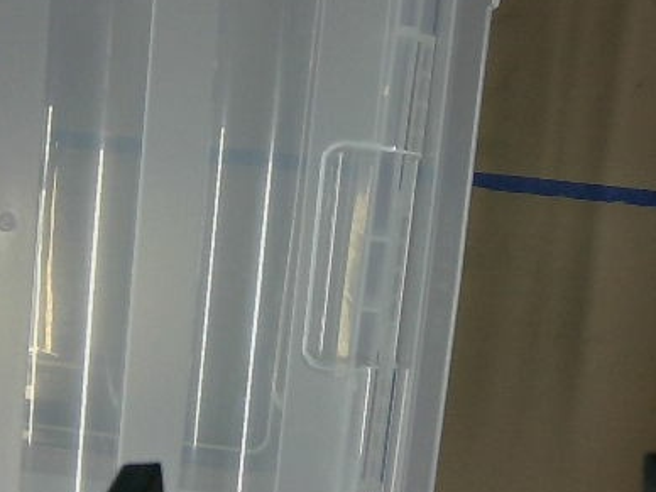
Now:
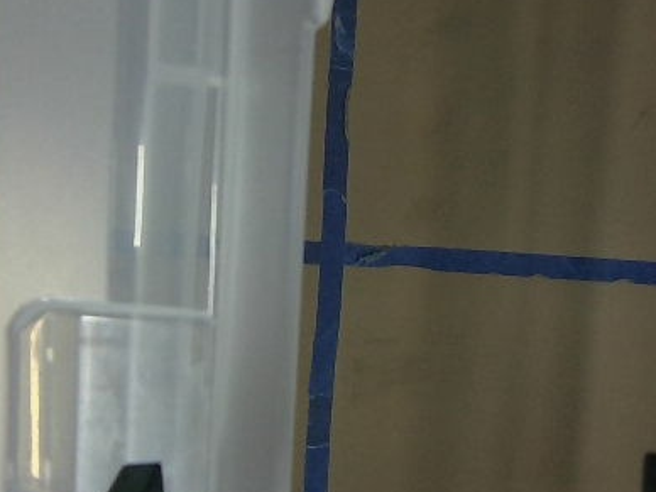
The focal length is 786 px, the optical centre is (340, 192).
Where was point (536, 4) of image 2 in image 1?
[568, 7]
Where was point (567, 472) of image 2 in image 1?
[575, 336]
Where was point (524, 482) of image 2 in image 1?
[545, 342]
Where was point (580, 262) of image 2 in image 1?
[591, 188]
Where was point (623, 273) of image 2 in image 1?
[619, 196]
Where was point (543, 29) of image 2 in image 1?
[572, 25]
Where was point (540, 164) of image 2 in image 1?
[566, 118]
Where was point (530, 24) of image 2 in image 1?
[563, 21]
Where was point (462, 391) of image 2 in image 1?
[505, 276]
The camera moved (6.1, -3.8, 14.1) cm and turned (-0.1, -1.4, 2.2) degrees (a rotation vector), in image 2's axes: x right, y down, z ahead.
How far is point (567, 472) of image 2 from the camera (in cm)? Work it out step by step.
Same point in image 1: (575, 336)
Lens distortion: small
Corrected for the turn = (575, 336) rotated by (0.1, 1.4, -2.2) degrees = (601, 326)
Disparity in y = 326 − 472 = -146 px
Pixels from centre = 326 − 192 = 134 px
Depth = (focal length × move down − pixels from centre × move ahead) / disparity = (786 × (-3.8) − 134 × 14.1) / (-146) = (-2986.8 − 1889.4) / (-146) = -4876.2 / (-146) = 33.4 cm
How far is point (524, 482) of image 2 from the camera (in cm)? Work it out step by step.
Same point in image 1: (545, 342)
Lens distortion: small
Corrected for the turn = (545, 342) rotated by (0.1, 1.4, -2.2) degrees = (571, 333)
Disparity in y = 333 − 482 = -149 px
Pixels from centre = 333 − 192 = 141 px
Depth = (focal length × move down − pixels from centre × move ahead) / disparity = (786 × (-3.8) − 141 × 14.1) / (-149) = (-2986.8 − 1988.1) / (-149) = -4974.9 / (-149) = 33.4 cm
